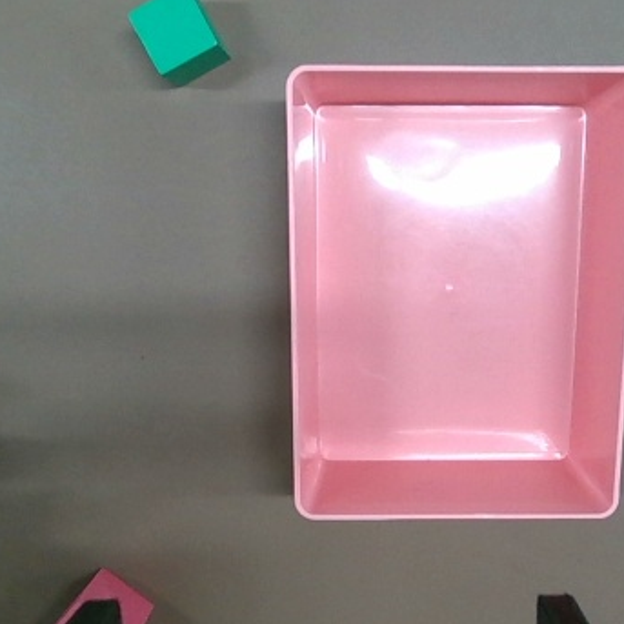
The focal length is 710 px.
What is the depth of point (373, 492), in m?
0.567
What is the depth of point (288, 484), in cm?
62.6
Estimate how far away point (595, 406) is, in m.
0.559
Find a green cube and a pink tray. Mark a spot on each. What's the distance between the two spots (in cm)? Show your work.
Green cube: pixel (173, 28), depth ≈ 50.4 cm
Pink tray: pixel (464, 201), depth ≈ 57.5 cm
Offset across the image ≈ 24.4 cm
Depth offset = 57.5 − 50.4 = 7.1 cm
Distance = √(offset across the image² + depth offset²) = √(24.4² + 7.1²) = 25.4 cm
